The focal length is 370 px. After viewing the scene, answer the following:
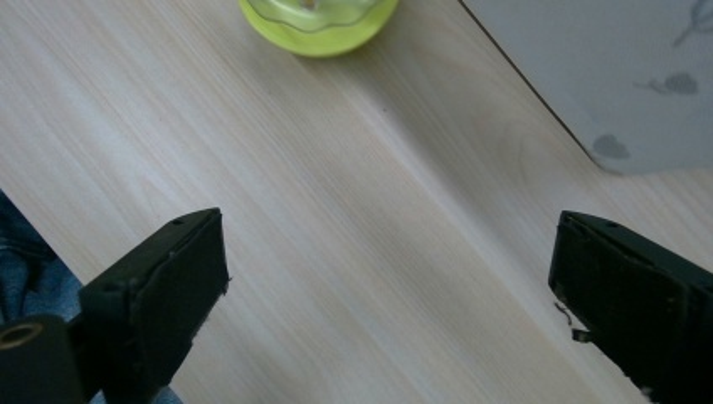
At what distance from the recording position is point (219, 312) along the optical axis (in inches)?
8.31

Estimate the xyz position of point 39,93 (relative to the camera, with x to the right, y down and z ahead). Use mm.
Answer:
(-185, -63, 212)

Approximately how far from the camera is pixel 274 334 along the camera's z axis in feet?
0.70

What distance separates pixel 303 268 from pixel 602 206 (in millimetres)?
186

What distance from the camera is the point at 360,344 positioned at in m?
0.21

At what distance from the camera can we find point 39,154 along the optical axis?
21.1 centimetres

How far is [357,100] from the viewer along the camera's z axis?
0.22 meters

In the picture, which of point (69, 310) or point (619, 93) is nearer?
point (619, 93)

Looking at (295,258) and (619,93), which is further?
(295,258)

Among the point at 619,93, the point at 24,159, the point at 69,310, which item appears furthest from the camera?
the point at 69,310

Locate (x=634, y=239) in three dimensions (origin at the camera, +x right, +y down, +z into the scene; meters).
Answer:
(0.055, 0.008, 0.072)

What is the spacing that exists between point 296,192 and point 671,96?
0.601ft

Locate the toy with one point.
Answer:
(316, 22)

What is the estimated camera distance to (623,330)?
0.07m

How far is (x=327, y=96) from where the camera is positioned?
0.22 meters

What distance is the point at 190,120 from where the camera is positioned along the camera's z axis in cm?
21.5

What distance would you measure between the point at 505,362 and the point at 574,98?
0.16m

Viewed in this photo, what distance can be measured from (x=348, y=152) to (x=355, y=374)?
13.1cm
